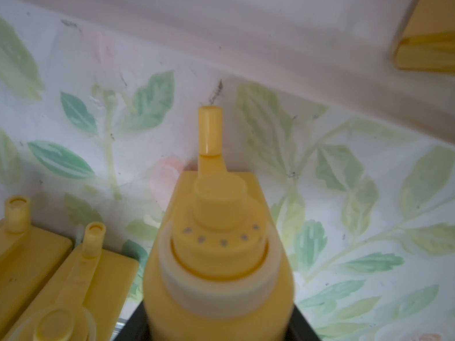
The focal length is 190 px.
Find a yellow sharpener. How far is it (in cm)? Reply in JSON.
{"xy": [75, 309], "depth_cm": 10.0}
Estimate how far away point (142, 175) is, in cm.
12.3
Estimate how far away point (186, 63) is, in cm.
9.5
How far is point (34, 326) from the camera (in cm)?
8.7
